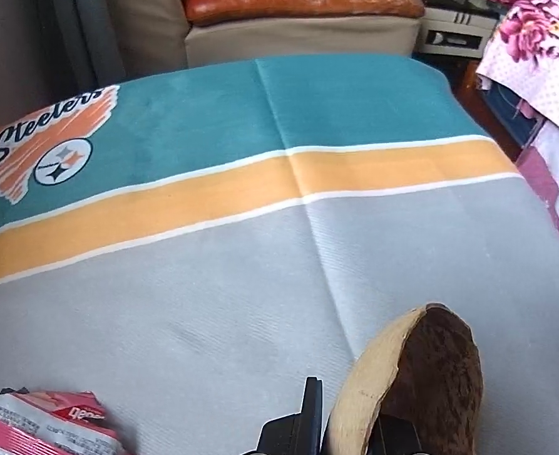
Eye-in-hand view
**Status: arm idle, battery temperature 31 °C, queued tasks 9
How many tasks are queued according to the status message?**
9 tasks

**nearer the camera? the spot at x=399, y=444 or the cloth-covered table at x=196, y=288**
spot at x=399, y=444

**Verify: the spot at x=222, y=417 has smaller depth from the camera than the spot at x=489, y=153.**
Yep

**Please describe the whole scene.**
A cloth with teal and grey areas, an orange band edged in white and a Steelers logo is spread over a flat surface. A shiny red and silver packet lies at the lower left, and a curved object with a pale outside and a dark brown hollow is at the bottom beside dark gripper parts. Behind the cloth is beige and brown padded seating, with pink floral fabric at the right.

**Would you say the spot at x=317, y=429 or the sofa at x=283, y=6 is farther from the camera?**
sofa at x=283, y=6

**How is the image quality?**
The picture is fairly evenly lit but a little soft in its fine detail.

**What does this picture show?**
It shows a surface covered with a teal, orange and grey Steelers cloth, with a crinkled red and silver packet at the lower left and a curved, hollow, tan and brown object near the dark gripper at the bottom.

